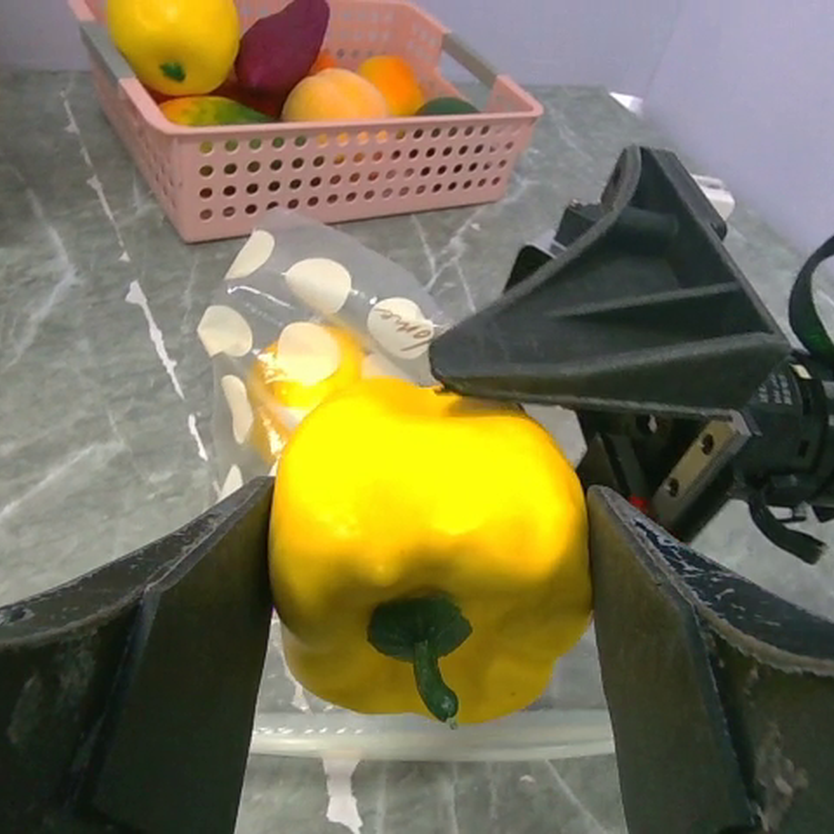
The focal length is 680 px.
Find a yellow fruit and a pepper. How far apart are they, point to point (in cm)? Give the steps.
Yellow fruit: pixel (181, 44), depth ≈ 41.4 cm
Pepper: pixel (428, 539), depth ≈ 12.0 cm
Gap across the image ≈ 30.4 cm
Depth gap = 41.4 - 12.0 = 29.4 cm
Straight-line distance = sqrt(gap across the image^2 + depth gap^2) = sqrt(30.4^2 + 29.4^2) = 42.3 cm
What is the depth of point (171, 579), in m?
0.092
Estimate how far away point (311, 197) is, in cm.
46.8
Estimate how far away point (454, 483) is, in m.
0.127
